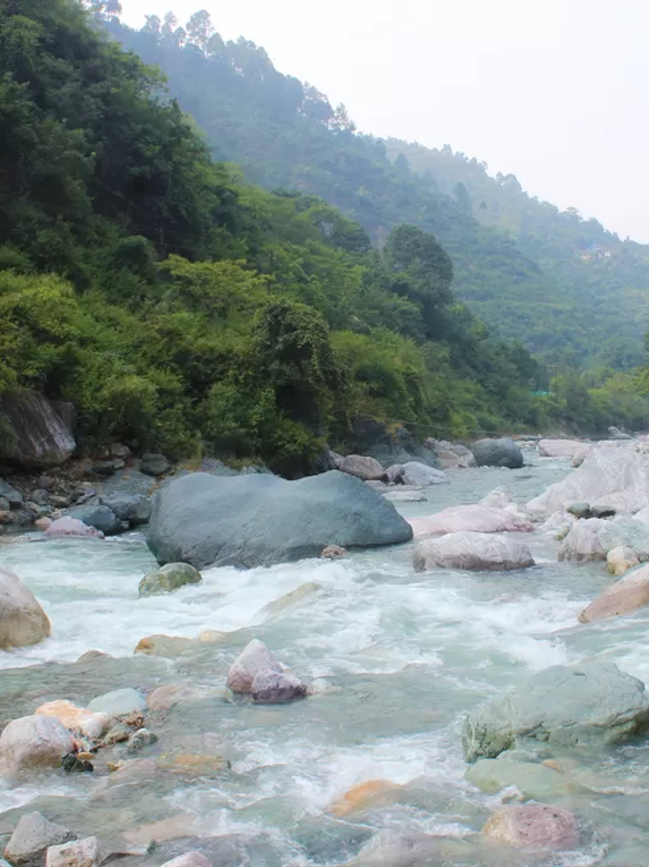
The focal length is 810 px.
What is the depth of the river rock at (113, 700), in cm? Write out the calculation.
Edge pixels: (86, 707), (145, 699)
Real span ≈ 38.5 cm
Span in the image = √((145 - 86)² + (707 - 699)²) = 60 px
Distance = focal length · real span / span in the image = 810 · 38.5 / 60 = 519.8 cm
